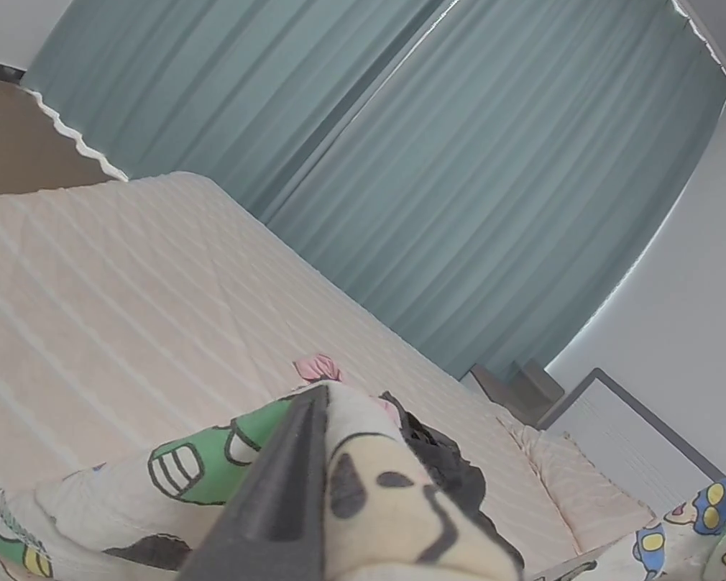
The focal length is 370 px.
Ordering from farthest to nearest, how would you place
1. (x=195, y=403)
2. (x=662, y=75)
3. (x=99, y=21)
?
(x=662, y=75), (x=99, y=21), (x=195, y=403)

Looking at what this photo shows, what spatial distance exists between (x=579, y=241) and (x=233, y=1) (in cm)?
215.8

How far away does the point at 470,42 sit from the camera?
1.467 metres

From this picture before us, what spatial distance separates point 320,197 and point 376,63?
67.8cm

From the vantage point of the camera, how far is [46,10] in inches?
43.50

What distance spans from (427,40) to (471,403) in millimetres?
1586

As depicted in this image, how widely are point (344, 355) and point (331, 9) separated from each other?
149.6 cm

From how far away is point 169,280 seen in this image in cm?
65.0

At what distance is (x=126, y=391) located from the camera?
1.324 ft

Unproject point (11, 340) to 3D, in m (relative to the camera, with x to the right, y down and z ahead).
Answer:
(-0.372, 0.077, 0.306)

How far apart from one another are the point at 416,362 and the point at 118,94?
1876 millimetres

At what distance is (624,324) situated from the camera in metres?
1.779

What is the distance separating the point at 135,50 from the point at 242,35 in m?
0.576

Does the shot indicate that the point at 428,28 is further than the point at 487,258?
No

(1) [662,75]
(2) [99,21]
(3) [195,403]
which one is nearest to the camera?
(3) [195,403]

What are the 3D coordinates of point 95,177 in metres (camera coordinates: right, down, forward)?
(-1.297, -0.489, 1.476)

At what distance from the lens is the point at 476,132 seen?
63.84 inches

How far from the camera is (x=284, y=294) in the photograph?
1025 mm

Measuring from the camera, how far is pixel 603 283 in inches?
77.27

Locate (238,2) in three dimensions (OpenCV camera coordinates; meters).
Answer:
(-0.581, -1.329, 1.338)

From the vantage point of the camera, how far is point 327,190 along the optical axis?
166.3 centimetres

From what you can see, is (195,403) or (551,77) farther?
(551,77)
